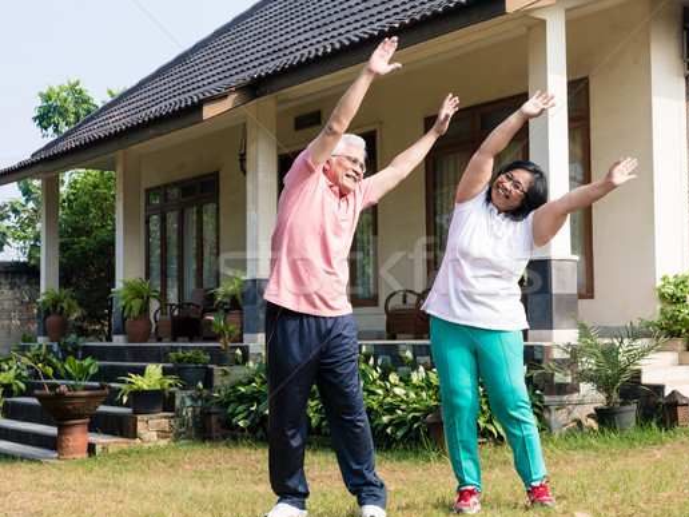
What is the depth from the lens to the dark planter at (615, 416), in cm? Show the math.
Opposite edges: (596, 420), (636, 417)
Actual size across the line of sight ≈ 28.1 cm
Size in pixels = sqrt((636 - 596)^2 + (420 - 417)^2) = 40 px
Focal length ≈ 870 px
Distance = focal length * actual size / size in pixels = 870 * 28.1 / 40 = 611.2 cm
